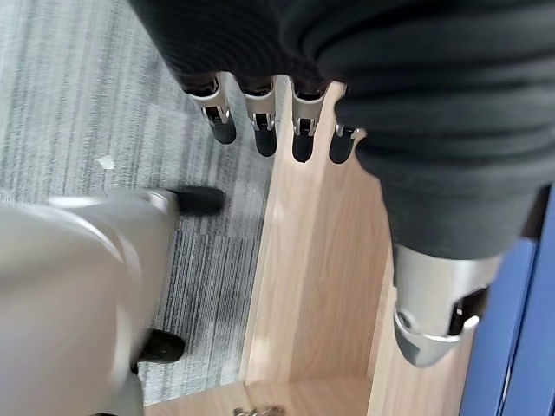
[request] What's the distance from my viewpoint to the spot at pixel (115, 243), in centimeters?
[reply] Around 21.3 centimeters.
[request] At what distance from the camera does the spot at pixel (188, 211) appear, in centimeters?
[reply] Around 57.7 centimeters.
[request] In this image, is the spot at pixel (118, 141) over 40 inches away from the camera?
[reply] No.
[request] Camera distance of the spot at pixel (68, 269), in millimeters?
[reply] Around 156 millimeters.
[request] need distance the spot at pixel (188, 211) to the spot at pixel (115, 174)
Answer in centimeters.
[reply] Around 15.0 centimeters.
